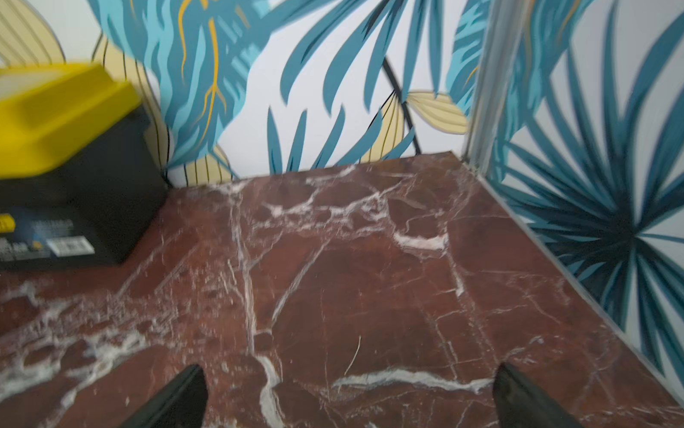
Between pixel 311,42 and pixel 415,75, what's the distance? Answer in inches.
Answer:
6.4 inches
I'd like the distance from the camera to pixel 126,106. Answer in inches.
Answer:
13.4 inches
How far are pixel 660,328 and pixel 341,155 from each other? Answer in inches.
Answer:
16.9 inches
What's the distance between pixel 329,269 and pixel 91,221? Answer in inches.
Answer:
9.9 inches
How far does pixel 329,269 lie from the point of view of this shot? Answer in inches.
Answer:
12.8 inches
